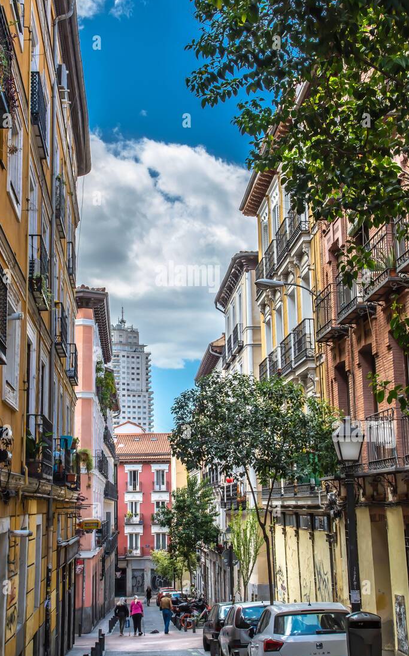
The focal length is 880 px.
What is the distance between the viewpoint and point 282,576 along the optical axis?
33.4 m

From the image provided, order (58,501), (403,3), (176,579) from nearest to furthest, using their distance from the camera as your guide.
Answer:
(403,3) → (58,501) → (176,579)

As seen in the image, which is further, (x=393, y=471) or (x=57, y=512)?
(x=57, y=512)

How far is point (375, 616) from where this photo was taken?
10.5 meters

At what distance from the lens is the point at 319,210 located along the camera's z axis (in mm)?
11260

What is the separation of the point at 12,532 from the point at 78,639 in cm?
2391

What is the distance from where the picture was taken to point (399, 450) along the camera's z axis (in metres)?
18.9

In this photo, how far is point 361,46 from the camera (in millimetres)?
11736

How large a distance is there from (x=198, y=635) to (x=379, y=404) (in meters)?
17.5

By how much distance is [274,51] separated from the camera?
1074cm

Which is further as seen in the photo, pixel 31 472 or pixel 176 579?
pixel 176 579

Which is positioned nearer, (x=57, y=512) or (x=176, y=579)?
(x=57, y=512)

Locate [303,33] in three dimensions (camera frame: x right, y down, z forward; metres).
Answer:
(1.16, -3.46, 10.30)

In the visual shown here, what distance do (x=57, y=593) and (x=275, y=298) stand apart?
1628 centimetres

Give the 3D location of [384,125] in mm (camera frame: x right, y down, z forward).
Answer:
(2321, -2612, 11372)

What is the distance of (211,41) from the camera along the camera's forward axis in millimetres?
11424

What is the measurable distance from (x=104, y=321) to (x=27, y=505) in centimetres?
3293

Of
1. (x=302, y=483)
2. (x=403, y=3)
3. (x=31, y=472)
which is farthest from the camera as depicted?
(x=302, y=483)

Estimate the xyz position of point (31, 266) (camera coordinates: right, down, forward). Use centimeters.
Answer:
(-350, -124, 1775)

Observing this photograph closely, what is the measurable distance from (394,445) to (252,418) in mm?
5885

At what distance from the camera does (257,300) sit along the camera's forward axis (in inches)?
1557

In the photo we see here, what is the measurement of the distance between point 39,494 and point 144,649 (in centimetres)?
1287

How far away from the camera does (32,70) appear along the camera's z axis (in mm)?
19178
